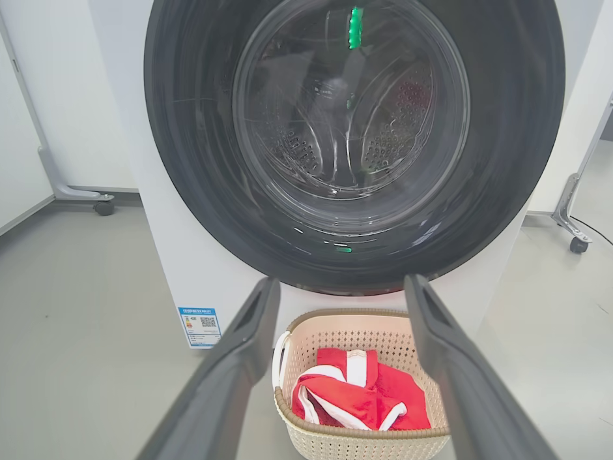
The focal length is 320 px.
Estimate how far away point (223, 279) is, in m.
0.536
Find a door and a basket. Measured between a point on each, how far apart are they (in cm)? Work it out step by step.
Door: at (507, 164), depth ≈ 39.3 cm
Basket: at (363, 444), depth ≈ 40.3 cm
Gap in the image plane ≈ 39.6 cm
Depth gap = 40.3 − 39.3 = 1.0 cm
Distance = √(gap in the image plane² + depth gap²) = √(39.6² + 1.0²) = 39.6 cm
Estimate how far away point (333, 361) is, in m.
0.532
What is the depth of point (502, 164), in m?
0.396
